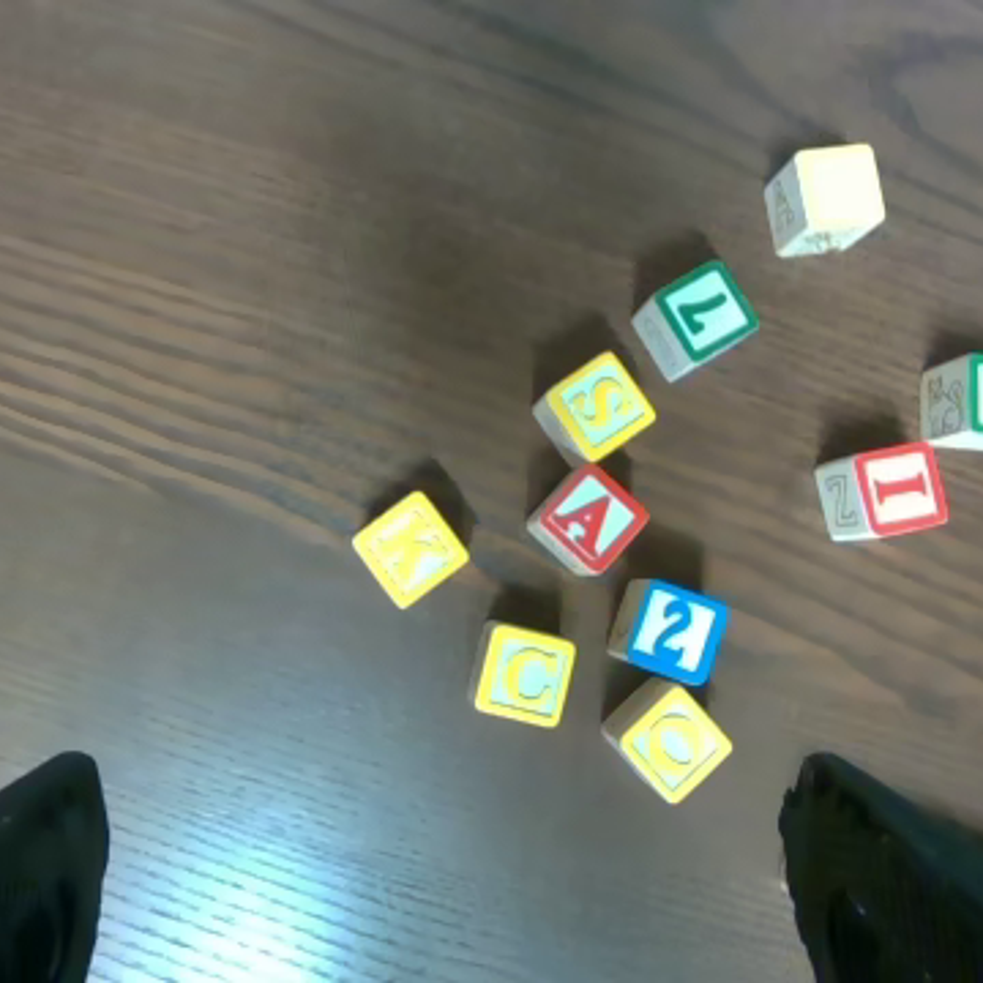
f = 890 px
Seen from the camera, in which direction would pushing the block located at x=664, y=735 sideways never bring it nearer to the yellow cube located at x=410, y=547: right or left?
right
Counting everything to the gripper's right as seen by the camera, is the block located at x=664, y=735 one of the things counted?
yes
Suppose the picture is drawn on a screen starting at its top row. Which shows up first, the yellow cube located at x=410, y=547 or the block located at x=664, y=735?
the yellow cube
